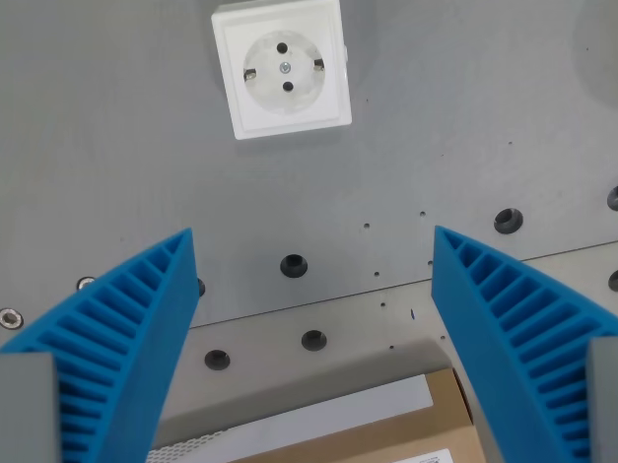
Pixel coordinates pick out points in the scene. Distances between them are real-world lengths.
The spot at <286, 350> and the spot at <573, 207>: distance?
~0.212 m.
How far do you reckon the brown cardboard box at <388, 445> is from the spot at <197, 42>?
~0.271 m.
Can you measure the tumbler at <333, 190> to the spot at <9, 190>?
I can't see the tumbler here.
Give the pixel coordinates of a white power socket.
<283, 68>
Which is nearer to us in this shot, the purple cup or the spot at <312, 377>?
I'd need a view that shows the purple cup, and this one doesn't.
